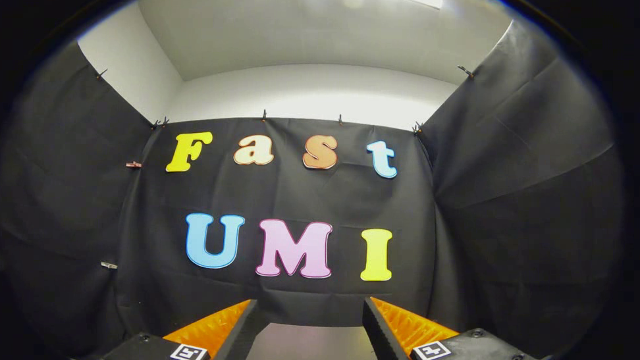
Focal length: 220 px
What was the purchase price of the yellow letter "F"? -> The price of the letter cannot be determined from the photograph.
Let me know the depth of pixel (x=352, y=179). -> The camera is 119.7 cm from pixel (x=352, y=179).
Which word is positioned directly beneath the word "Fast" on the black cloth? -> The word "UMI".
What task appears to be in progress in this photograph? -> No clear task; the gripper merely faces a lettered backdrop.
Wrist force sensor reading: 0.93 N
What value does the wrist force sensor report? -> 0.93 N.
Which is nearest the camera out of pixel (x=395, y=240) and the spot at pixel (x=311, y=357)? -> The nearer one is the spot at pixel (x=311, y=357).
What is the distance between the camera and pixel (x=301, y=145)? -> Somewhere near 128.9 cm.
